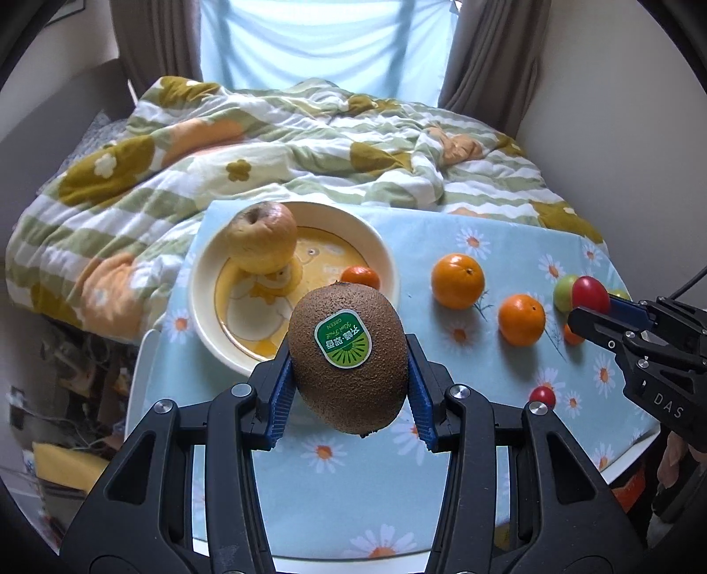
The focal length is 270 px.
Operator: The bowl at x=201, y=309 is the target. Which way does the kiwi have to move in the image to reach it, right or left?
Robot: left
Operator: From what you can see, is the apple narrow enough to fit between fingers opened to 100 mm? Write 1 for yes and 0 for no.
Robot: 1
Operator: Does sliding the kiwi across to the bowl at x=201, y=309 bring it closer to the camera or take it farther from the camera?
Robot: farther
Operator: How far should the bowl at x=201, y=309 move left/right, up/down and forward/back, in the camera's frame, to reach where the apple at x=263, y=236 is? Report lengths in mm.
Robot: right 60 mm / up 64 mm / forward 6 mm
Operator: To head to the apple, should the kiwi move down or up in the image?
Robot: up
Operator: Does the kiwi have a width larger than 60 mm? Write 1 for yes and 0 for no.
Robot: 0
